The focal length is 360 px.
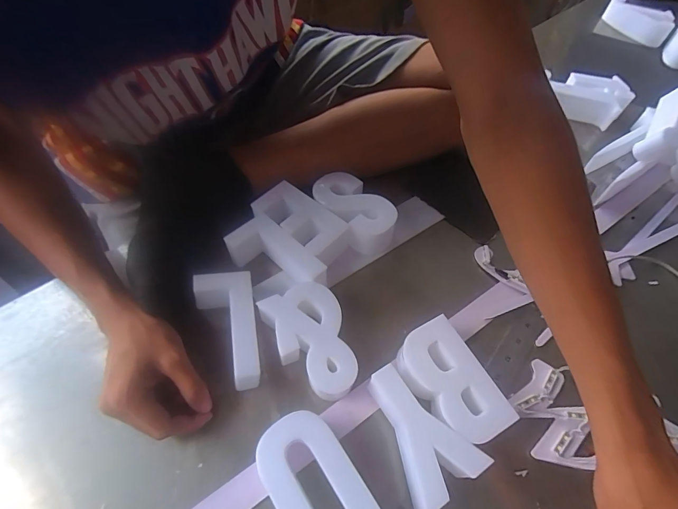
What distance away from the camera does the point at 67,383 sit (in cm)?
36.6

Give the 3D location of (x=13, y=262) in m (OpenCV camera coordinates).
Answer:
(-0.812, 0.020, 0.910)

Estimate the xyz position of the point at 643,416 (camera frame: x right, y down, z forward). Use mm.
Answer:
(207, 110, 248)

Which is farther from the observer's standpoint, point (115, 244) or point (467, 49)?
point (115, 244)

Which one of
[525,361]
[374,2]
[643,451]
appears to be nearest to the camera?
[643,451]

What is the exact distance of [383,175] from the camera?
20.23 inches

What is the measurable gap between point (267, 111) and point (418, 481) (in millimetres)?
474

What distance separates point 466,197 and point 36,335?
524mm

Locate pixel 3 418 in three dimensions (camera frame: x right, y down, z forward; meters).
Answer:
(-0.318, 0.156, 0.346)

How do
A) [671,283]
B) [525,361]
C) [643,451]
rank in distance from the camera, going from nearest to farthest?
[643,451]
[525,361]
[671,283]

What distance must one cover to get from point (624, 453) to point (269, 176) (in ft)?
1.41

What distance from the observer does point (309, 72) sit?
51.6 cm

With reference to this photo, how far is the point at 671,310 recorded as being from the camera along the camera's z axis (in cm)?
44.3

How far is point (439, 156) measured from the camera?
0.50m

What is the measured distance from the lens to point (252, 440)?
0.34 metres

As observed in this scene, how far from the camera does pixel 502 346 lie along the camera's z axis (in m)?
0.40

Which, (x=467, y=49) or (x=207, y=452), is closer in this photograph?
(x=467, y=49)

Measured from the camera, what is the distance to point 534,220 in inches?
10.80

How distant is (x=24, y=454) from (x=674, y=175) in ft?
2.71

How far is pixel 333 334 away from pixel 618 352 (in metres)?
0.22

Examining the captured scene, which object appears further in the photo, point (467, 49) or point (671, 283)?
point (671, 283)

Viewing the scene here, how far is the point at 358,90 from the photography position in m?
0.48

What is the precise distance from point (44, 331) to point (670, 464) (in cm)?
55.3
